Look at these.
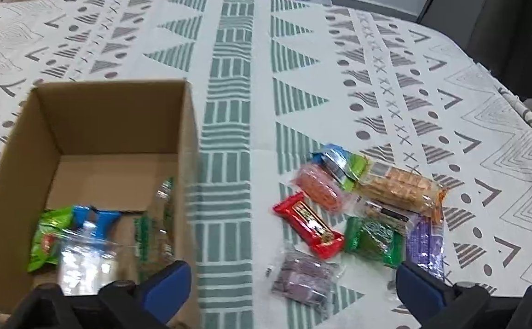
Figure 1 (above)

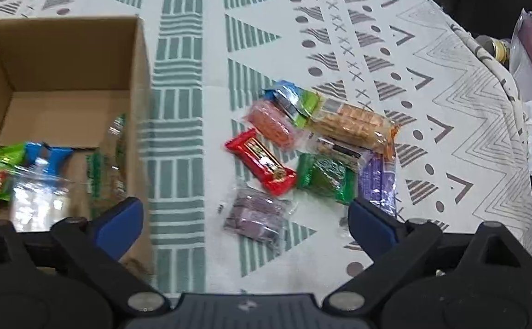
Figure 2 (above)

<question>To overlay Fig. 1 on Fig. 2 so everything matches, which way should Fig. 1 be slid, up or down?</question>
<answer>Up</answer>
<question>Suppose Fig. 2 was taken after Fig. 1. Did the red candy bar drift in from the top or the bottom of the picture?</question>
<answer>The bottom</answer>
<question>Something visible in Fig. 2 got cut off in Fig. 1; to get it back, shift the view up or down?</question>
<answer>Down</answer>
